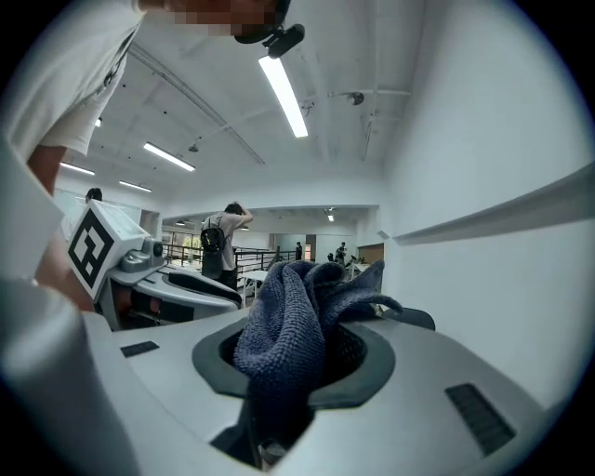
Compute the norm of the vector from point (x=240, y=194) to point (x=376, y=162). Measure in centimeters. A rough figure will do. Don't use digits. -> three hundred fifty-one centimetres
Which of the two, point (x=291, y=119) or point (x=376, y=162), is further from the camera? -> point (x=376, y=162)
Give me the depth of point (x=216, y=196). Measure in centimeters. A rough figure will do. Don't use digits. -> three hundred eighty-two centimetres
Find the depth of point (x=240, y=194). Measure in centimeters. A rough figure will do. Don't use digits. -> three hundred fifty-eight centimetres
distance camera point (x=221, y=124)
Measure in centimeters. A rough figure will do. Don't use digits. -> two hundred two centimetres
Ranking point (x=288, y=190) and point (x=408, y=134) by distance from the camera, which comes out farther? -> point (x=288, y=190)
